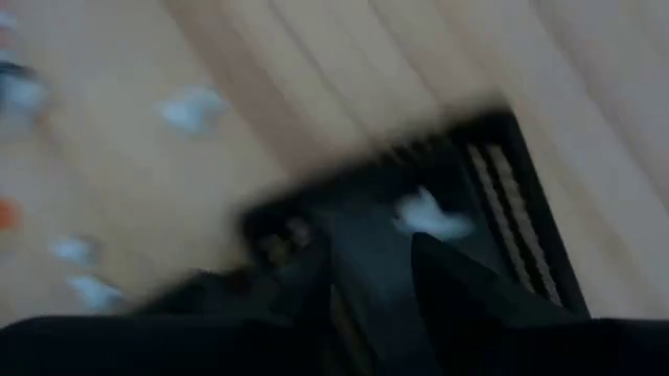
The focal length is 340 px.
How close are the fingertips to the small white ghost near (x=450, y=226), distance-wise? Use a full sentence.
From the end effector fingertips to the small white ghost near (x=450, y=226) it is 6.4 cm.
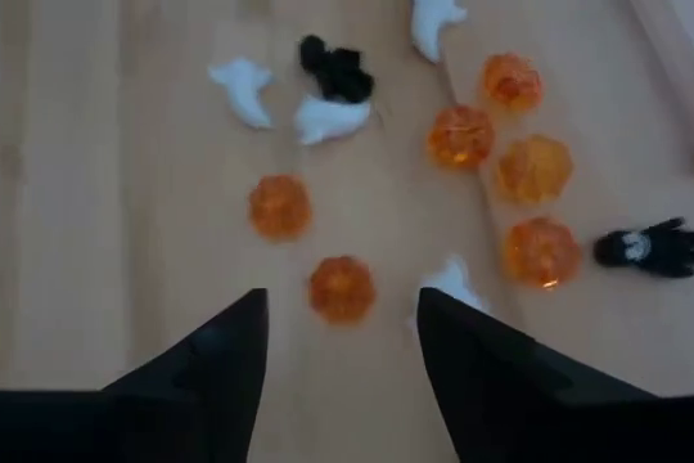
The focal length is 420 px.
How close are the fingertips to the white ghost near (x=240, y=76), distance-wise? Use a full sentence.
From the end effector fingertips to the white ghost near (x=240, y=76) it is 10.9 cm.
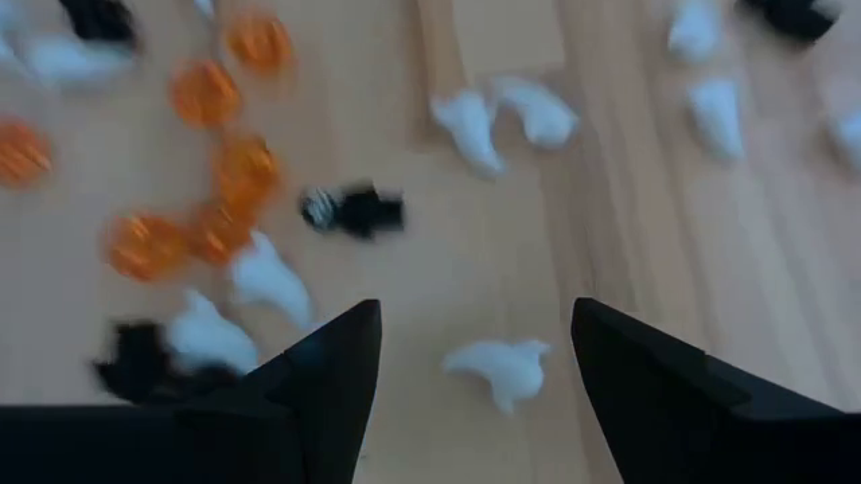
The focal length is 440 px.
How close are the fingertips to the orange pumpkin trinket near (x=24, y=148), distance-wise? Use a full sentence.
From the end effector fingertips to the orange pumpkin trinket near (x=24, y=148) it is 17.2 cm.
